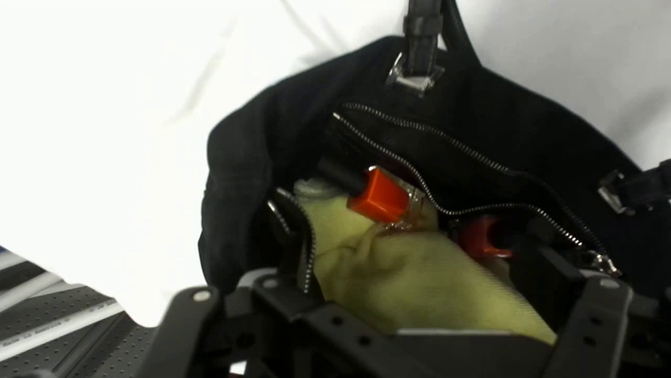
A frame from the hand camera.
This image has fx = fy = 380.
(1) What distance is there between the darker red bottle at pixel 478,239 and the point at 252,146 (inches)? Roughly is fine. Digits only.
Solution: 6
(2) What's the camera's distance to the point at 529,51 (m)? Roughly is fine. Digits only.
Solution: 0.25
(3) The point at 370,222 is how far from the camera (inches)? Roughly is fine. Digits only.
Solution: 10
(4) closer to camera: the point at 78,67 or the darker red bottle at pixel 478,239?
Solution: darker red bottle at pixel 478,239
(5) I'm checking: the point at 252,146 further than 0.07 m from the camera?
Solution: yes
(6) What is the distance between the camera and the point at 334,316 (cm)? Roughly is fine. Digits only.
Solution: 9
